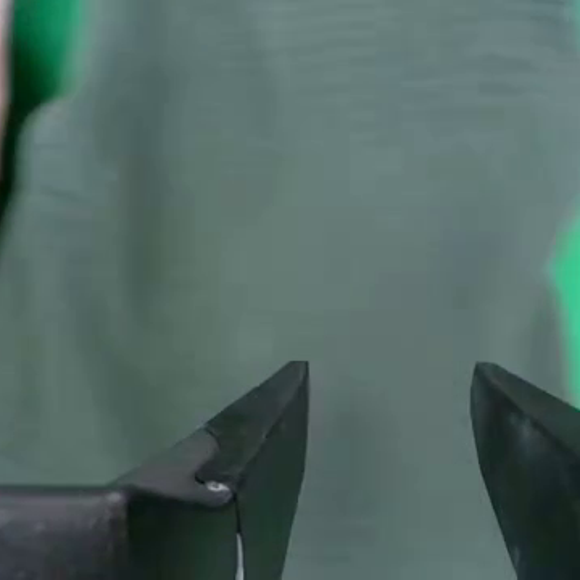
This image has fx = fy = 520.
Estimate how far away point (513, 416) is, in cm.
8.2
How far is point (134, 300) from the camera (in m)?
0.201
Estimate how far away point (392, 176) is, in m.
0.219
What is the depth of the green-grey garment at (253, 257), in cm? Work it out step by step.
True size: about 21.9 cm
Opposite edges: (10, 214), (552, 311)
Size in pixels = sqrt((552 - 10)^2 + (311 - 214)^2) = 551 px
Depth = focal length * true size / size in pixels = 520 * 21.9 / 551 = 20.7 cm
